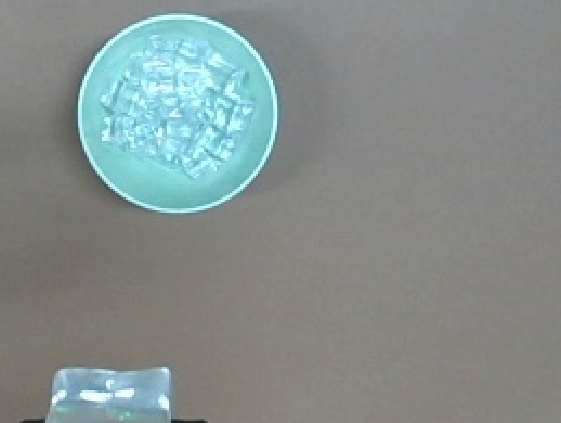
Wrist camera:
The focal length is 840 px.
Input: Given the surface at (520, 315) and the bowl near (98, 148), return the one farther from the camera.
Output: the surface at (520, 315)
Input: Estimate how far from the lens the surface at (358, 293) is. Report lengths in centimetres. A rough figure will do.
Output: roughly 66 centimetres
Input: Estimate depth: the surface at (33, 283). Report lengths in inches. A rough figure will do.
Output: roughly 25 inches
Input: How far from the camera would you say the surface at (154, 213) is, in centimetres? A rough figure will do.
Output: roughly 62 centimetres
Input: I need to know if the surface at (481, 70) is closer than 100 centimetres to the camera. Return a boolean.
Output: true
